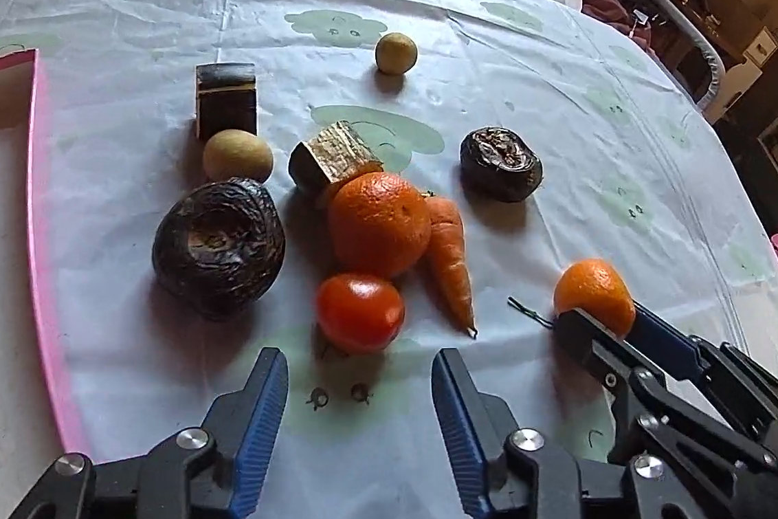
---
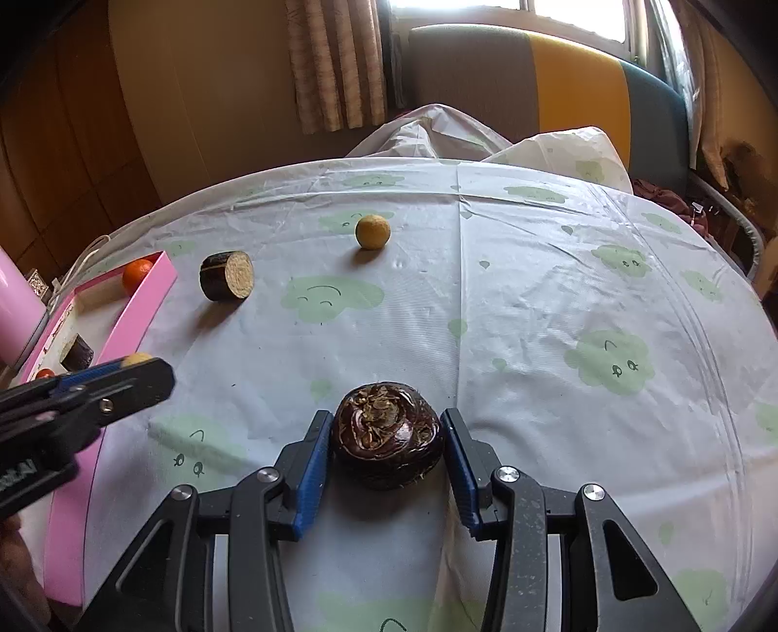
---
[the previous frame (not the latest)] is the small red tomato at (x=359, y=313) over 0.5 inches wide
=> Yes.
